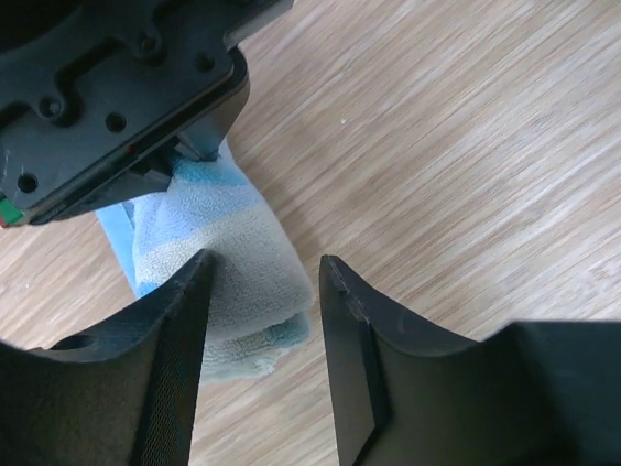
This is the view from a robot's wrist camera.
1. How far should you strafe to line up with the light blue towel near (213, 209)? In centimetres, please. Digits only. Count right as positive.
-2.0
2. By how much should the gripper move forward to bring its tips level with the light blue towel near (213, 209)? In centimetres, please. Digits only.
1.9
